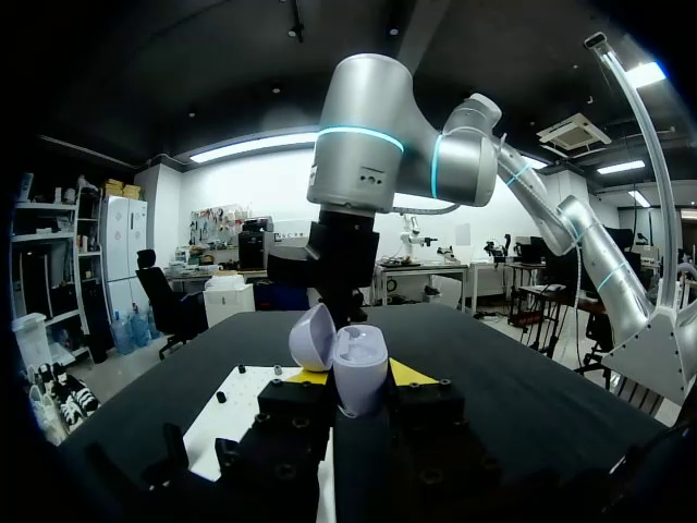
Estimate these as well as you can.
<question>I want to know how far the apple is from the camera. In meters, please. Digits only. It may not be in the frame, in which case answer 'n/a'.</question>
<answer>n/a</answer>
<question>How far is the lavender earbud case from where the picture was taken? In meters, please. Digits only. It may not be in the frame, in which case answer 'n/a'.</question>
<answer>0.10</answer>
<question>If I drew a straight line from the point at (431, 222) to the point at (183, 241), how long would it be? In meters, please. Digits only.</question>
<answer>3.92</answer>
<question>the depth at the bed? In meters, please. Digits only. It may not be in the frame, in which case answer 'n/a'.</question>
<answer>n/a</answer>
